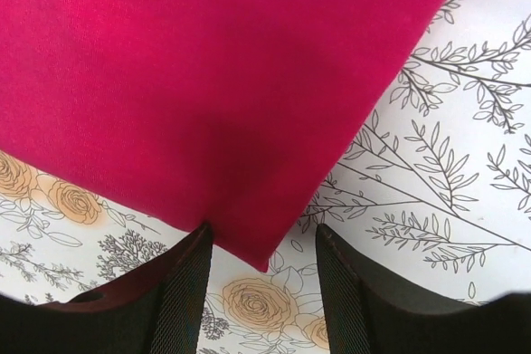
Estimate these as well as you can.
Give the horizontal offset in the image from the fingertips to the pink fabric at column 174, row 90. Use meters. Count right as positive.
-0.031
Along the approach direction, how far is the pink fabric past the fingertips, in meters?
0.024
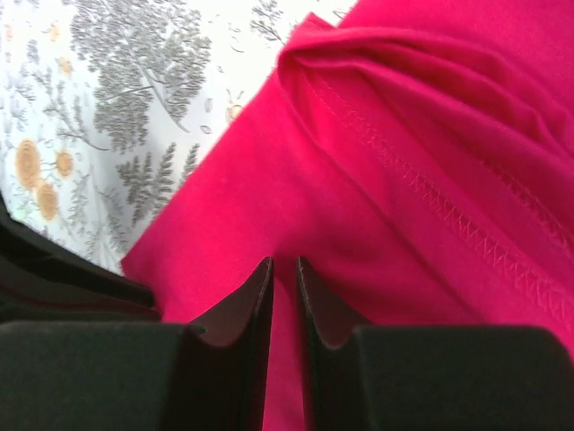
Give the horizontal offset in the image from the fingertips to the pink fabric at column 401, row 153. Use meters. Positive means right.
0.042
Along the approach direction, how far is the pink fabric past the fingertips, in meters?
0.018
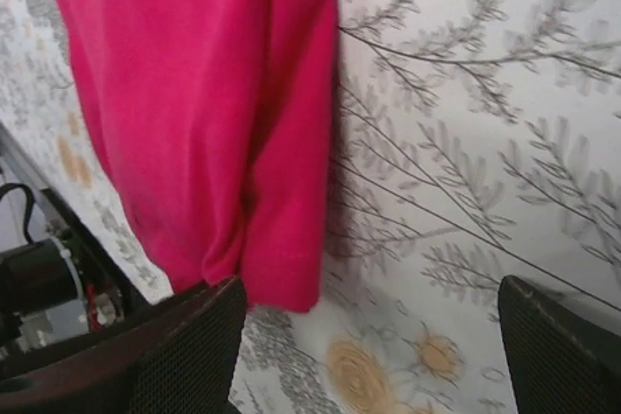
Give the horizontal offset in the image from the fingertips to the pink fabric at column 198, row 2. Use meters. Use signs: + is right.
-0.055
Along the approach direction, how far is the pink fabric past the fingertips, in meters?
0.080
